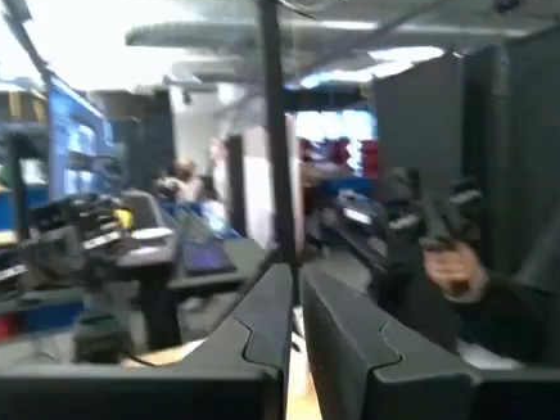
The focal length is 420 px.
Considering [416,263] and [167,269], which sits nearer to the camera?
[416,263]

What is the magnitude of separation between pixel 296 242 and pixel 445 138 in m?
1.591

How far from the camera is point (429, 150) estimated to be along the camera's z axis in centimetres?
218.6

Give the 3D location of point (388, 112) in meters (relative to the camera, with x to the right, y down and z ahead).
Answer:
(0.625, -0.565, 2.460)

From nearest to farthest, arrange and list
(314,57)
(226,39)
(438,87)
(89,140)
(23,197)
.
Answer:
(23,197) < (89,140) < (438,87) < (226,39) < (314,57)

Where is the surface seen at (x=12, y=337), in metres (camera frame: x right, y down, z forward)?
(-1.315, 0.624, 1.947)

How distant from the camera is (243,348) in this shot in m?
0.063

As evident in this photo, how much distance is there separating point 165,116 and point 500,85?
3.689 meters

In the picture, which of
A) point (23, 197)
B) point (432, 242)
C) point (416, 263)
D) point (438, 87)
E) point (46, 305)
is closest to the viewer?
point (432, 242)

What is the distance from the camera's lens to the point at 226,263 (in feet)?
4.121

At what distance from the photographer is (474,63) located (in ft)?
7.024

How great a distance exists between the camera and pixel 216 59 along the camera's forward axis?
453.5cm

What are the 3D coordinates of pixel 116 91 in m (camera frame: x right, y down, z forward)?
(-1.865, -1.342, 4.643)

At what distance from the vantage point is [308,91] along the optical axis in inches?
200.60

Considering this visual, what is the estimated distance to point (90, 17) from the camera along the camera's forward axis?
3570 millimetres

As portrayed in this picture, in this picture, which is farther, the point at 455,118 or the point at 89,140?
the point at 455,118

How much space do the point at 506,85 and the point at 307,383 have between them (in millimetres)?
1954

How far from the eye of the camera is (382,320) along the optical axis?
0.074 metres

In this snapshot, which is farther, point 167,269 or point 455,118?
point 455,118

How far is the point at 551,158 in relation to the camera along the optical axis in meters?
1.877

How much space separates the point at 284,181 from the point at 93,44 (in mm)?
3928

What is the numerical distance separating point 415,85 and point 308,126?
2839 mm

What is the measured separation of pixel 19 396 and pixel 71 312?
2.324 metres
